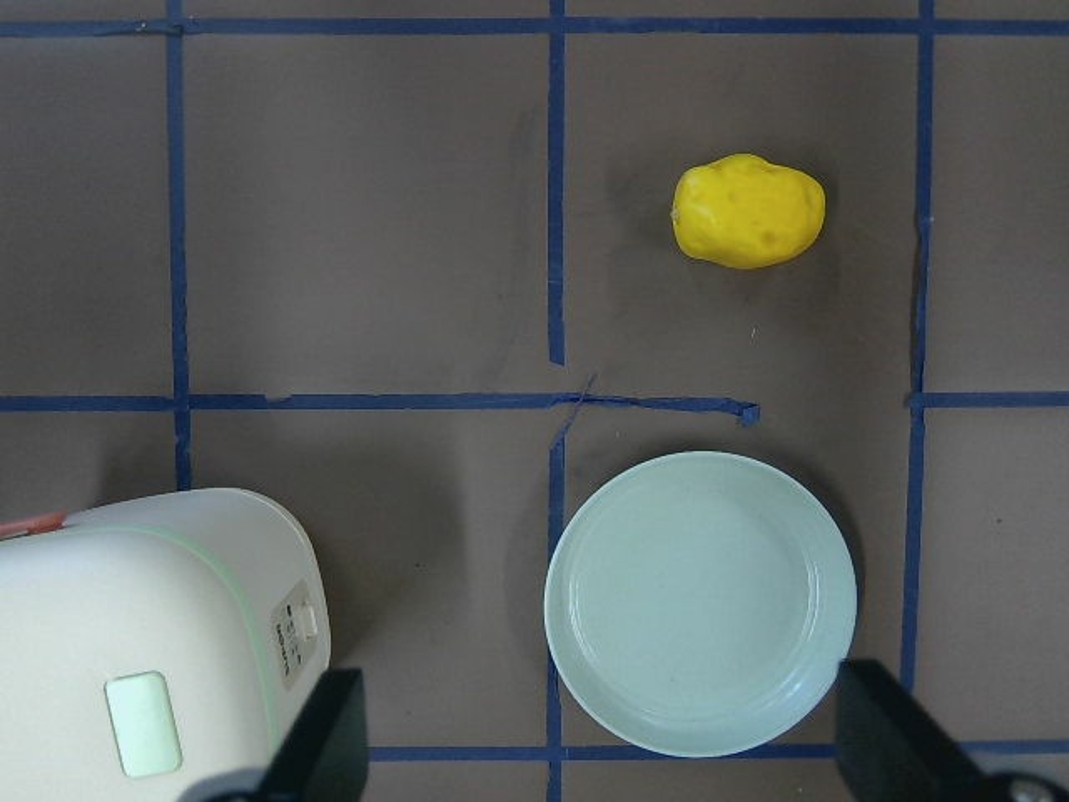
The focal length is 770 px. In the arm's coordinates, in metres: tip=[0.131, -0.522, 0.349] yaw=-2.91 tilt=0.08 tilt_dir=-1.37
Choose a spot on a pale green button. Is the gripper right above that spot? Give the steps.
Pale green button: pixel (139, 700)
Where the gripper would land: (557, 484)
Error right in the picture: about -0.185 m
Error up in the picture: about -0.068 m
Picture right, in the arm's axes = (cos(yaw), sin(yaw)) = (cos(-2.91), sin(-2.91)) = (-0.973, -0.230)
Picture up, in the arm's axes = (-sin(yaw), cos(yaw)) = (0.230, -0.973)
Move = error right * picture right + error up * picture up = -0.185 * (-0.973, -0.230) + (-0.068) * (0.230, -0.973) = (0.164, 0.109) m
New position = tip + move = (0.131, -0.522) + (0.164, 0.109) = (0.295, -0.413) m
Distance to move = sqrt(0.164^2 + 0.109^2) = 0.197 m
Lined up (within 0.02 m)? 0.197 >= 0.02, so no
